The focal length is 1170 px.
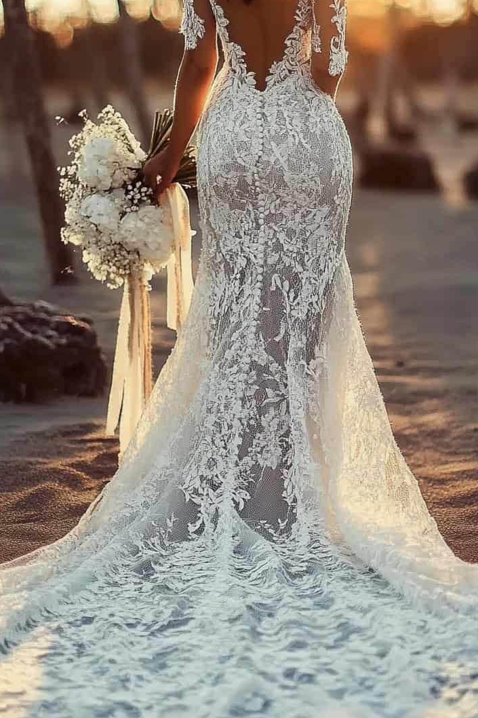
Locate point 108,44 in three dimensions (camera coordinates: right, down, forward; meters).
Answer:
(-5.55, -13.33, 49.24)

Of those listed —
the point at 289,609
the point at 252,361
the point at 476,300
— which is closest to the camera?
the point at 289,609

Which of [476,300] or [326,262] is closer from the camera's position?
[326,262]

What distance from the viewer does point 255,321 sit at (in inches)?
159

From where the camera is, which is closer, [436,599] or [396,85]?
[436,599]

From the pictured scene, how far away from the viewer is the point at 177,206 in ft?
14.4

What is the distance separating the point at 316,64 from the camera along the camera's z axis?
155 inches

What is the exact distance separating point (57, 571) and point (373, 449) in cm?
118

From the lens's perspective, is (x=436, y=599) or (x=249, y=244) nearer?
(x=436, y=599)

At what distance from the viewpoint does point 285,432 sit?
401cm

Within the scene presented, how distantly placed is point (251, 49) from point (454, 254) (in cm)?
1004

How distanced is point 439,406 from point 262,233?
288 centimetres

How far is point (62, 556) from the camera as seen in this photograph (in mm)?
3780

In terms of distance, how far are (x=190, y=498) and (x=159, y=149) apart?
1331mm

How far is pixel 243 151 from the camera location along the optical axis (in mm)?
3944

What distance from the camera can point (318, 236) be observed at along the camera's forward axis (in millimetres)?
4045

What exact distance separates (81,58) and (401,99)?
32.8 meters

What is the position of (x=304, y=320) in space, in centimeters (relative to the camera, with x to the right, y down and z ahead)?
(23, -13, 405)

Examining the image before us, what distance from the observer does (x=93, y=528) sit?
13.1 ft

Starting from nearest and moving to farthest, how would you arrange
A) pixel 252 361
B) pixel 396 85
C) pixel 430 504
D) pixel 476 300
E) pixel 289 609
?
pixel 289 609
pixel 252 361
pixel 430 504
pixel 476 300
pixel 396 85

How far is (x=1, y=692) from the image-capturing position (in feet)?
9.82

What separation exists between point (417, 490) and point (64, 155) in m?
28.2

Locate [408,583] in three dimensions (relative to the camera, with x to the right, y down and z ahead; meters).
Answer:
(0.51, 0.67, 3.50)
